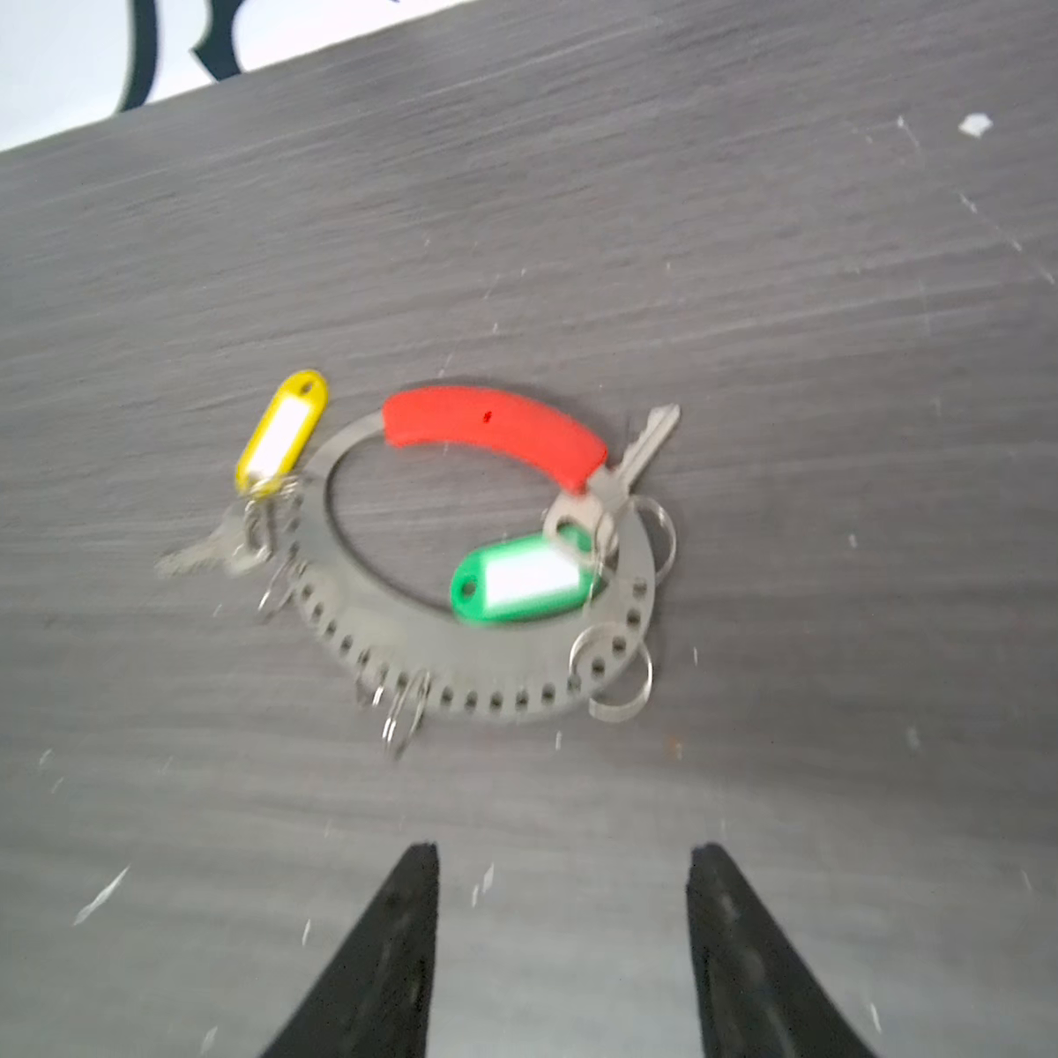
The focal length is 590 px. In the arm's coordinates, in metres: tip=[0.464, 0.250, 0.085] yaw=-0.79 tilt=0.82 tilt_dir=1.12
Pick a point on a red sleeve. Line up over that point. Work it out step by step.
Red sleeve: pixel (492, 430)
Where the gripper would land: (647, 816)
Offset right in the image ≈ -0.042 m
Offset up in the image ≈ 0.107 m
Image right, in the arm's axes = (cos(yaw), sin(yaw)) = (cos(-0.79), sin(-0.79)) = (0.704, -0.710)
Image up, in the arm's axes = (-sin(yaw), cos(yaw)) = (0.710, 0.704)
Move = offset right * image right + offset up * image up = -0.042 * (0.704, -0.710) + 0.107 * (0.710, 0.704) = (0.046, 0.105) m
Goal = tip + move = (0.464, 0.250) + (0.046, 0.105) = (0.510, 0.355) m
Length of the move = sqrt(0.046^2 + 0.105^2) = 0.115 m
Lined up already (within 0.02 m)? 0.115 >= 0.02, so no
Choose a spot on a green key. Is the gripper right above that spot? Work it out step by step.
Green key: pixel (525, 583)
Where the gripper would land: (647, 816)
Offset right in the image ≈ -0.034 m
Offset up in the image ≈ 0.060 m
Image right, in the arm's axes = (cos(yaw), sin(yaw)) = (cos(-0.79), sin(-0.79)) = (0.704, -0.710)
Image up, in the arm's axes = (-sin(yaw), cos(yaw)) = (0.710, 0.704)
Move = offset right * image right + offset up * image up = -0.034 * (0.704, -0.710) + 0.060 * (0.710, 0.704) = (0.019, 0.066) m
Goal = tip + move = (0.464, 0.250) + (0.019, 0.066) = (0.483, 0.316) m
Length of the move = sqrt(0.019^2 + 0.066^2) = 0.069 m
Lined up (within 0.02 m)? 0.069 >= 0.02, so no
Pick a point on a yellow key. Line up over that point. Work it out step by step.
Yellow key: pixel (282, 425)
Where the gripper would land: (647, 816)
Offset right in the image ≈ -0.128 m
Offset up in the image ≈ 0.122 m
Image right, in the arm's axes = (cos(yaw), sin(yaw)) = (cos(-0.79), sin(-0.79)) = (0.704, -0.710)
Image up, in the arm's axes = (-sin(yaw), cos(yaw)) = (0.710, 0.704)
Move = offset right * image right + offset up * image up = -0.128 * (0.704, -0.710) + 0.122 * (0.710, 0.704) = (-0.003, 0.177) m
Goal = tip + move = (0.464, 0.250) + (-0.003, 0.177) = (0.461, 0.427) m
Length of the move = sqrt((-0.003)^2 + 0.177^2) = 0.177 m
Lined up already (within 0.02 m)? 0.177 >= 0.02, so no
